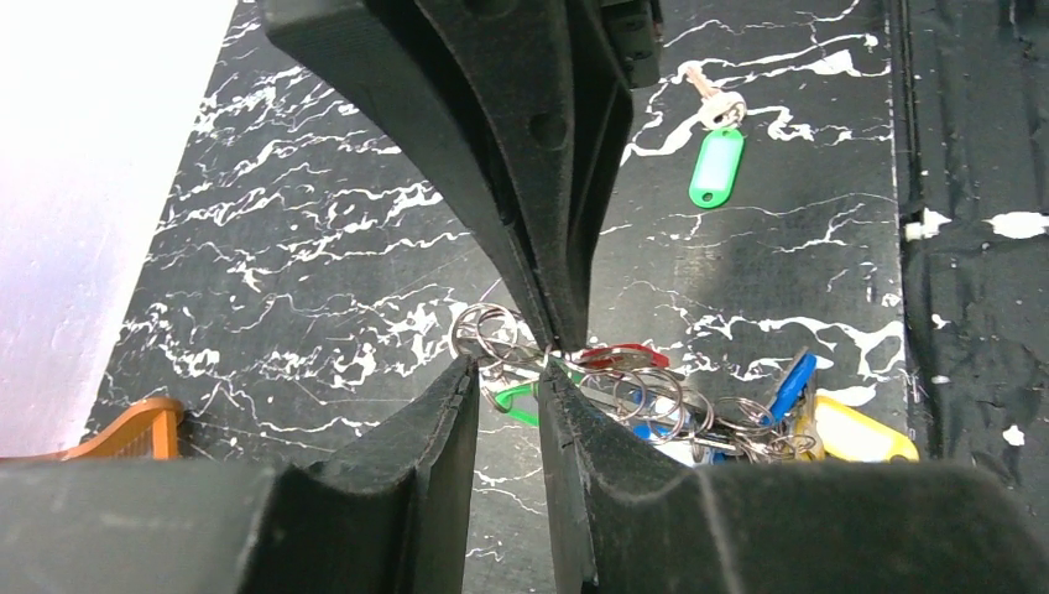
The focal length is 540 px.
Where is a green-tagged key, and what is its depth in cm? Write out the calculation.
Location: (723, 142)
Opposite edges: (705, 207), (727, 129)
Span in pixels = √((727 − 705)² + (207 − 129)²) = 81 px
True span ≈ 4.7 cm
Depth = focal length × true span ÷ span in pixels = 540 × 4.7 ÷ 81 = 31.3 cm
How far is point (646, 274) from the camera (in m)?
0.300
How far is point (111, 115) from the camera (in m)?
0.588
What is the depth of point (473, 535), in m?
0.302
